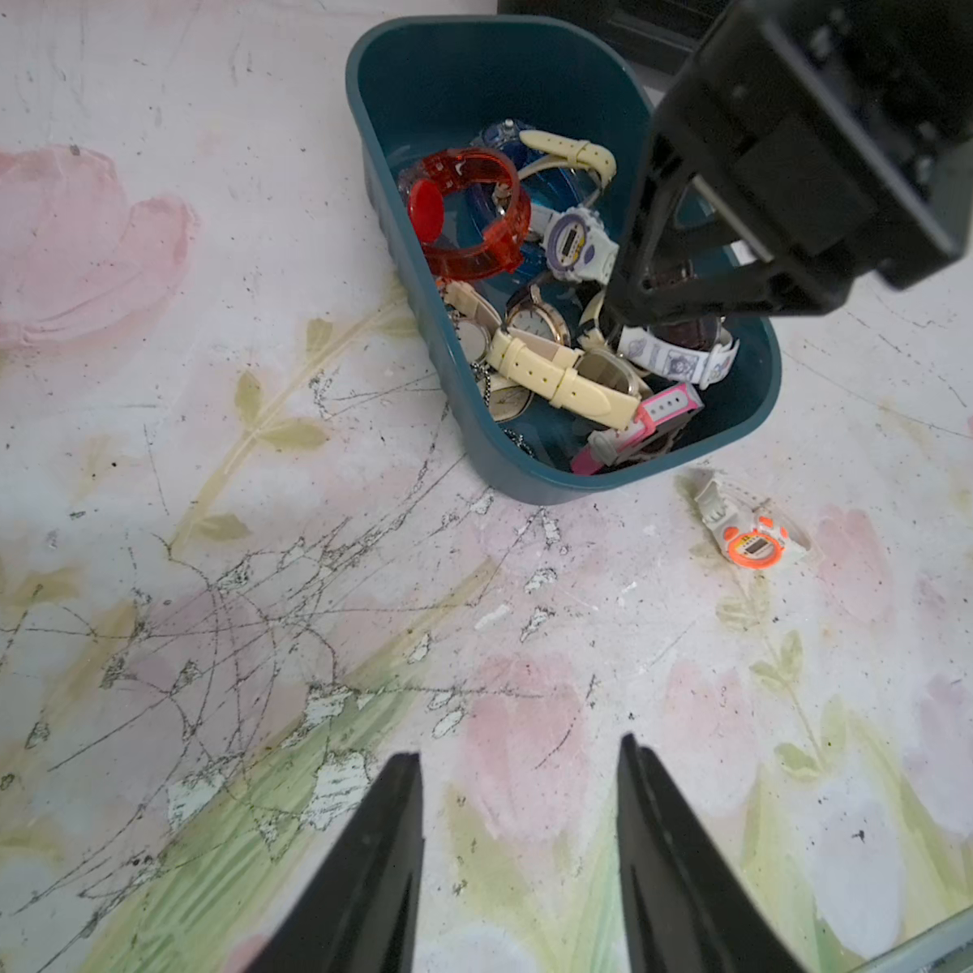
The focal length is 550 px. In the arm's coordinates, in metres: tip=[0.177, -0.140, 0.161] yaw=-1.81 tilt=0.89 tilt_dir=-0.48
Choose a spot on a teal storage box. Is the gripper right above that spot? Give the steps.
Teal storage box: at (443, 75)
Where the gripper would land: (422, 741)
Gap right in the image ≈ -0.015 m (measured in the arm's xy plane; from this camera angle, the point appears right of the landing spot)
Gap up in the image ≈ 0.309 m
Image right, in the arm's axes = (cos(yaw), sin(yaw)) = (cos(-1.81), sin(-1.81)) = (-0.237, -0.972)
Image up, in the arm's axes = (-sin(yaw), cos(yaw)) = (0.972, -0.237)
Move = gap right × image right + gap up × image up = -0.015 × (-0.237, -0.972) + 0.309 × (0.972, -0.237) = (0.304, -0.059) m
Target = tip + move = (0.177, -0.140) + (0.304, -0.059) = (0.481, -0.199) m
Distance to move = √(0.304² + (-0.059)²) = 0.310 m
Lined up (within 0.02 m)? 0.310 ≥ 0.02, so no
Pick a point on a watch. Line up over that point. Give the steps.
Watch: at (529, 359)
Where the gripper would land: (422, 741)
Gap right in the image ≈ 0.031 m
Gap up in the image ≈ 0.144 m
Image right, in the arm's axes = (cos(yaw), sin(yaw)) = (cos(-1.81), sin(-1.81)) = (-0.237, -0.972)
Image up, in the arm's axes = (-sin(yaw), cos(yaw)) = (0.972, -0.237)
Move = gap right × image right + gap up × image up = 0.031 × (-0.237, -0.972) + 0.144 × (0.972, -0.237) = (0.133, -0.064) m
Target = tip + move = (0.177, -0.140) + (0.133, -0.064) = (0.310, -0.204) m
Distance to move = √(0.133² + (-0.064)²) = 0.148 m
Already lined up (within 0.02 m)? 0.148 ≥ 0.02, so no
